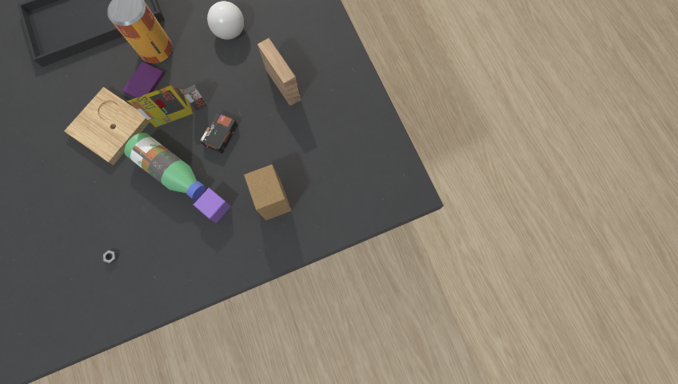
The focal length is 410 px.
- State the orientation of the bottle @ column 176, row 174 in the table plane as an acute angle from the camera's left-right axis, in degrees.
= 37
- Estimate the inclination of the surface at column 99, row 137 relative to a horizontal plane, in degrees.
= 0
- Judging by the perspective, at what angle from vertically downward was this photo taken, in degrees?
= 15
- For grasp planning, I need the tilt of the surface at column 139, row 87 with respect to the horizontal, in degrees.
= 0
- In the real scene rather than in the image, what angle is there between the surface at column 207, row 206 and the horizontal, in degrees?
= 0
